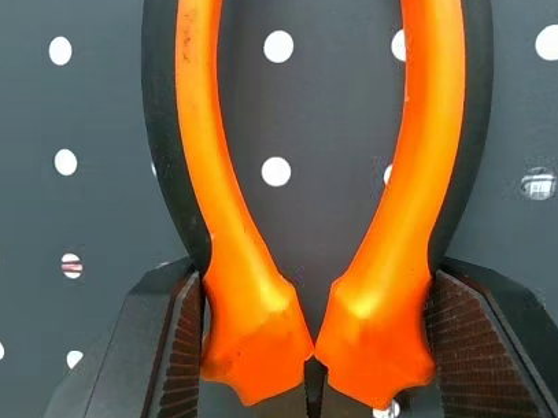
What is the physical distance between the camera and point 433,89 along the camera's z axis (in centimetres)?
8.6

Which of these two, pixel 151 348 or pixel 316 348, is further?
pixel 316 348

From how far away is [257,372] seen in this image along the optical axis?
0.305 ft

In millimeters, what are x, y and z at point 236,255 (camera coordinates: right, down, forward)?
(-7, 8, 88)

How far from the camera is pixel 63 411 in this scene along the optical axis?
2.43 inches

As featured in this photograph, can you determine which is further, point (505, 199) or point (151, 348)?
point (505, 199)

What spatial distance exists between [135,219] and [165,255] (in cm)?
1.0

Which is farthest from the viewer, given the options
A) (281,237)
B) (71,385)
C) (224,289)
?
(281,237)

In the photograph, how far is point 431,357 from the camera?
0.314ft

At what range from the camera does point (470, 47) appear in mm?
88

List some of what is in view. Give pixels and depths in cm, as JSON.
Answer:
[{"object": "orange-handled pliers", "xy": [247, 291], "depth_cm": 8.8}]

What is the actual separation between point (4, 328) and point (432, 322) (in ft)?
0.344

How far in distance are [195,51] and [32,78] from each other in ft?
0.182

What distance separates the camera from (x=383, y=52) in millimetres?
103

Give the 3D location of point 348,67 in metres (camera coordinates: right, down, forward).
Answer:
(0.013, -0.027, 0.105)

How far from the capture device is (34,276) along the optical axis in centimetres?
12.8

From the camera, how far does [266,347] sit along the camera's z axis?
91 millimetres
